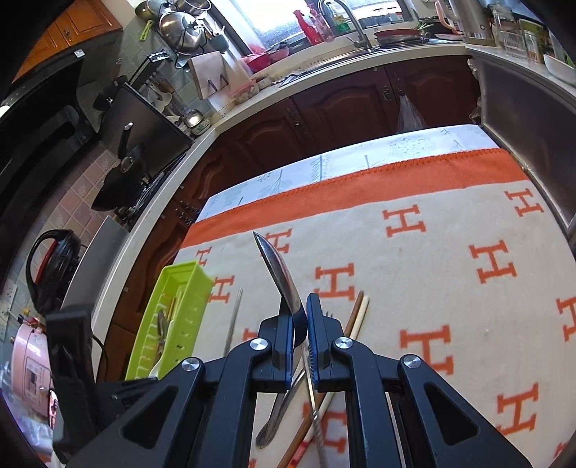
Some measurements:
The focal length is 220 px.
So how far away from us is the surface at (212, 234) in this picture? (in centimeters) 42.5
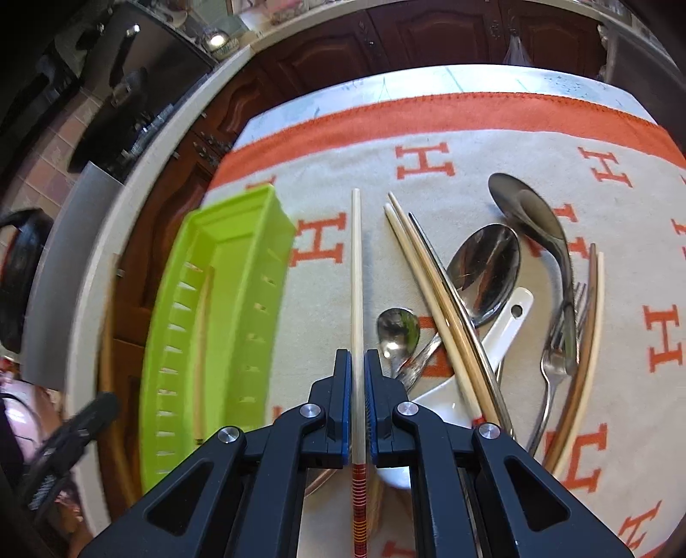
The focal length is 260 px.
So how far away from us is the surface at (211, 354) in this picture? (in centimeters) 19.4
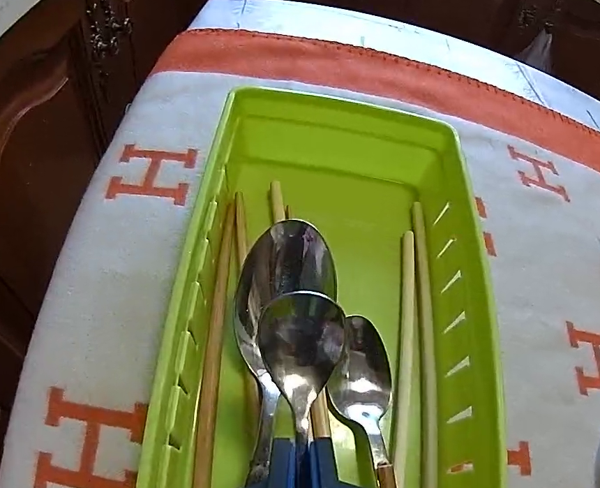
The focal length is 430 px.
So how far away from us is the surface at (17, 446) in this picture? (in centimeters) 13.7
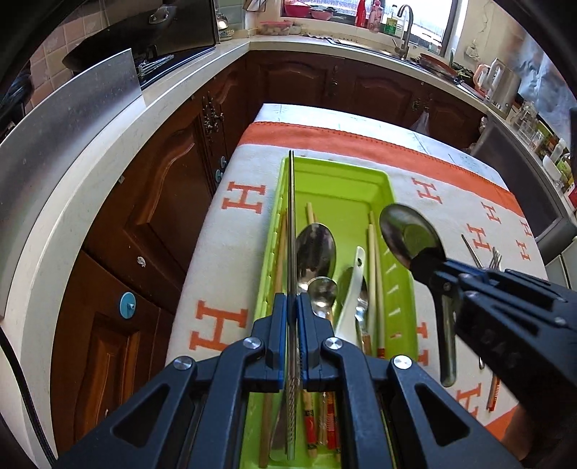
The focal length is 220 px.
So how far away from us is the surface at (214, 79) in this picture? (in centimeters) 40.1
